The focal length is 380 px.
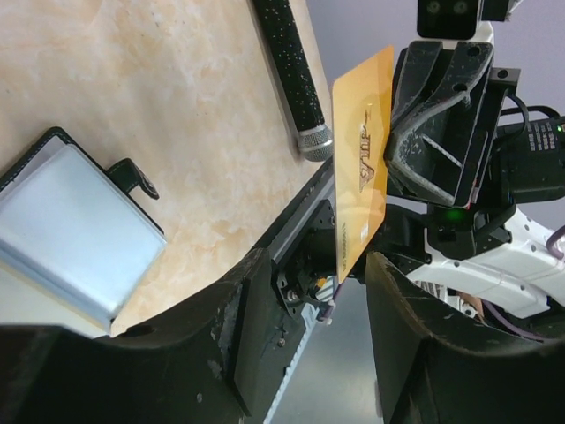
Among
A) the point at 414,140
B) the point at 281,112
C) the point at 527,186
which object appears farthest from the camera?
the point at 281,112

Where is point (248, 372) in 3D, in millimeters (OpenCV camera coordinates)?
(-9, 44, 105)

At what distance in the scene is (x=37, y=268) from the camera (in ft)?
0.70

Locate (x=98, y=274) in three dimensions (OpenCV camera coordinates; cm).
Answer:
(-11.2, 3.8, 24.2)

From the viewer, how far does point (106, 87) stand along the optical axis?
271mm

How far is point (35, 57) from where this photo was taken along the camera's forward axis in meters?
0.23

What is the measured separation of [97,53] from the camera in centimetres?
26.8

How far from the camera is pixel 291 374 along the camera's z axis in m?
0.45

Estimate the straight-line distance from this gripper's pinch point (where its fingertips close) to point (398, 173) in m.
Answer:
0.07

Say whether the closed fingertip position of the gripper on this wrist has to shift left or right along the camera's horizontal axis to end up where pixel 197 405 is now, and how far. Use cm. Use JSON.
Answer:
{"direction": "left", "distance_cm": 2.7}

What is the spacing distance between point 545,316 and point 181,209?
44.9 cm

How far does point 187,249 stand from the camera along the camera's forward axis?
1.067ft

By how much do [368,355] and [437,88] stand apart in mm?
598

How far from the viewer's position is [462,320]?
7.8 cm

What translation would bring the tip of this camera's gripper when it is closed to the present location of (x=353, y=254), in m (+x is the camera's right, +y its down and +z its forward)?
(0.017, -0.002, 0.009)

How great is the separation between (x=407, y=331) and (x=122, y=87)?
0.28 metres

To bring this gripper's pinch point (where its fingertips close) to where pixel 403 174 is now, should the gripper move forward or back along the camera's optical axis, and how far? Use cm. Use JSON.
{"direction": "forward", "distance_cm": 3.3}

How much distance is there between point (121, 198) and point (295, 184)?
287mm

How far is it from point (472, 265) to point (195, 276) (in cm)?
29.0

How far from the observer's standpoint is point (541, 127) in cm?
27.6

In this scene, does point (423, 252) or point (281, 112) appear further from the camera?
point (281, 112)

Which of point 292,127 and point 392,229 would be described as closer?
point 392,229

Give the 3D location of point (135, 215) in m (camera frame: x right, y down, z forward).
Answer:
(-0.095, 0.003, 0.257)

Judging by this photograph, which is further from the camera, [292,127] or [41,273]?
[292,127]

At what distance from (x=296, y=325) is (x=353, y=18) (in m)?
0.51

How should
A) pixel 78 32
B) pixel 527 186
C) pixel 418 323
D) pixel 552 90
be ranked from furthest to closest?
pixel 552 90 > pixel 527 186 > pixel 78 32 > pixel 418 323

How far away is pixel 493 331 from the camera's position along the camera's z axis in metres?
0.07
